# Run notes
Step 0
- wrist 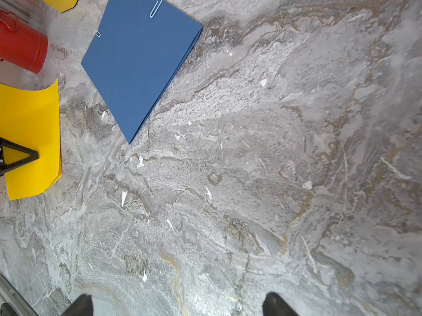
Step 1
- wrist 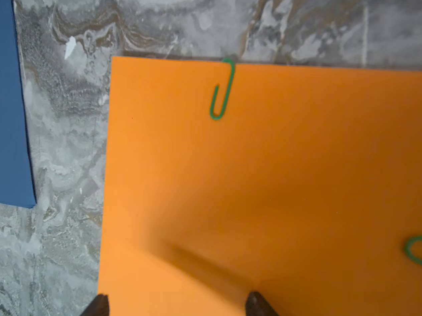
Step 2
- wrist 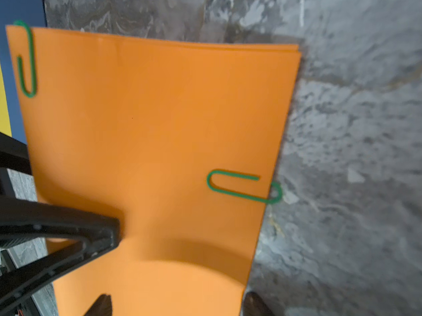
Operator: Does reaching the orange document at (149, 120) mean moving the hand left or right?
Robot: left
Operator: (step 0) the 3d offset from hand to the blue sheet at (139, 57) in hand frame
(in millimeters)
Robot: left: 52, up: 89, forward: 246
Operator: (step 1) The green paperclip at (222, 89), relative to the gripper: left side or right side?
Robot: right
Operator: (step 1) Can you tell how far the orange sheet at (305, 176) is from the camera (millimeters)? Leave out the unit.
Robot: 81
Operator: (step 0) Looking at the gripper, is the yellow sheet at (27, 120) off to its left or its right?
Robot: left
